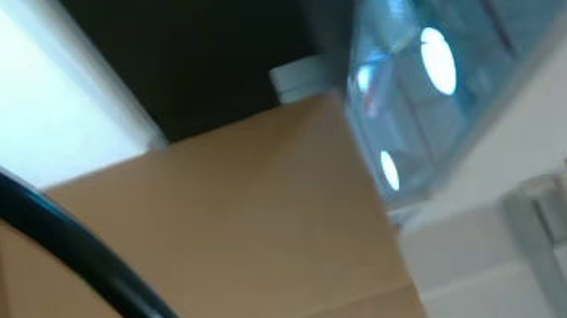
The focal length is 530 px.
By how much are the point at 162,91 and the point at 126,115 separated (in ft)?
0.322

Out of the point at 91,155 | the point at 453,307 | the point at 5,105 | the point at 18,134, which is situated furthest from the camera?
the point at 453,307

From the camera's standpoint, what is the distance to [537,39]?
139.1 centimetres

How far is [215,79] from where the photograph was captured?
1045 mm

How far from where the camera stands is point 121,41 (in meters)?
0.839

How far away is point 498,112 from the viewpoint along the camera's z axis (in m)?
1.725

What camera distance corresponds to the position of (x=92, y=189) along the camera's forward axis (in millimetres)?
1062

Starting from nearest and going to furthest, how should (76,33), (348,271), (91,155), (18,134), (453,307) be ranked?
1. (76,33)
2. (18,134)
3. (348,271)
4. (91,155)
5. (453,307)

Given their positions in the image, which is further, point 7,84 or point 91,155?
point 91,155

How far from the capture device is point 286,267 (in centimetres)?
96.5

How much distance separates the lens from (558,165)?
283.5 cm

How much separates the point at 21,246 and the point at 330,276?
636mm

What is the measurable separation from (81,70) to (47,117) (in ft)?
0.435

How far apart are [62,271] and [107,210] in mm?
153

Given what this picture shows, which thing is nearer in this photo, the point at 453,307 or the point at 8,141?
the point at 8,141

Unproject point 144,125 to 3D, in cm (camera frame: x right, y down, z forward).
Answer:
(-26.7, -6.4, 99.1)

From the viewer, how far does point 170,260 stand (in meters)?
0.997

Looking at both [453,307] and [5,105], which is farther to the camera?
[453,307]

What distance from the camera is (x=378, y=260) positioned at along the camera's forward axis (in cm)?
95.0

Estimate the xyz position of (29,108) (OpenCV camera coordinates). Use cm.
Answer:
(-40.2, -7.9, 80.6)

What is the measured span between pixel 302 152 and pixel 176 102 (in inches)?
10.78

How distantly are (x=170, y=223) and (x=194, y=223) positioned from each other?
0.050 meters

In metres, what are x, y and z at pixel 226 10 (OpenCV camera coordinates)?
(-0.097, -0.249, 0.888)
